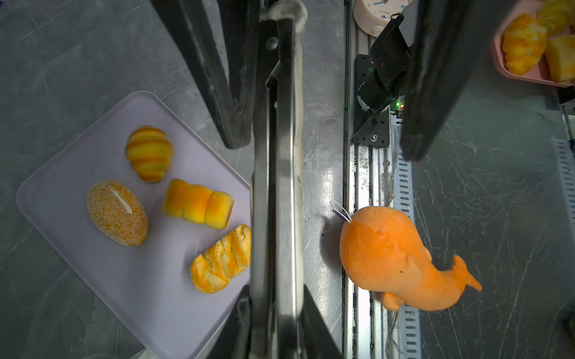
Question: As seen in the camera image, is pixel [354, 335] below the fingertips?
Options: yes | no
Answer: yes

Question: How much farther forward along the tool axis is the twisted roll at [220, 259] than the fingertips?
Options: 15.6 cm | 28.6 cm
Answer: 15.6 cm

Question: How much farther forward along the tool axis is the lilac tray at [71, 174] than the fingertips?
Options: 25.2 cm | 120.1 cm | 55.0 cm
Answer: 25.2 cm

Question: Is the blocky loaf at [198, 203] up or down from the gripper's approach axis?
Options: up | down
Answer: down

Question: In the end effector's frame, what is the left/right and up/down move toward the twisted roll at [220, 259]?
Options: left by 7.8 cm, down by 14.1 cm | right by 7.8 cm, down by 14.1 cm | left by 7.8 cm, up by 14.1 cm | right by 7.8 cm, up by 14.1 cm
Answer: left by 7.8 cm, down by 14.1 cm

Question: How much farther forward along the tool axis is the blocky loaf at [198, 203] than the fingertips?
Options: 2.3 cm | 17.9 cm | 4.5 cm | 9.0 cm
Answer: 17.9 cm

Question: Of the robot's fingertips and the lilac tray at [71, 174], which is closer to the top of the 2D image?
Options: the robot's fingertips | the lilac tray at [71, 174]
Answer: the lilac tray at [71, 174]

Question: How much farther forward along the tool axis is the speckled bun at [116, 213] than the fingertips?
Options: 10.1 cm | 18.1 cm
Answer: 18.1 cm

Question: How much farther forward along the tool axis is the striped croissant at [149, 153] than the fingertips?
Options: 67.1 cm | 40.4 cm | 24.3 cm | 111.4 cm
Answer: 24.3 cm

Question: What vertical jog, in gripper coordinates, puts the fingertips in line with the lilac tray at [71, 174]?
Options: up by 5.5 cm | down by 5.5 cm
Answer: down by 5.5 cm

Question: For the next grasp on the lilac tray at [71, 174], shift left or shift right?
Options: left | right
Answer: left

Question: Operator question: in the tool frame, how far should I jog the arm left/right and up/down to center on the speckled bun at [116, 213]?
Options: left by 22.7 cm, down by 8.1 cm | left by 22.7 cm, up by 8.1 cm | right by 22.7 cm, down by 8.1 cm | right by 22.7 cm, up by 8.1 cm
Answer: left by 22.7 cm, down by 8.1 cm

